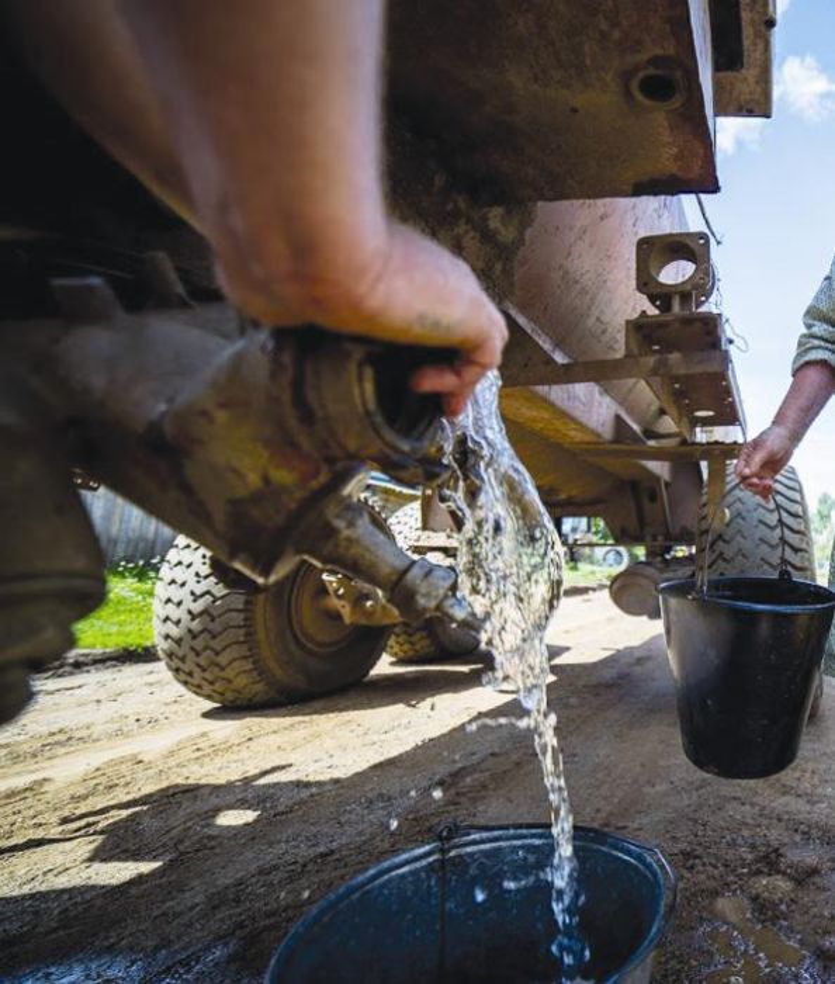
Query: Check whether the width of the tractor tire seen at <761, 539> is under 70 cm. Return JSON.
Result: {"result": true}
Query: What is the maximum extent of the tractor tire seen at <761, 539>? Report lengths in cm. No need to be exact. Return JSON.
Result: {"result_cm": 96}
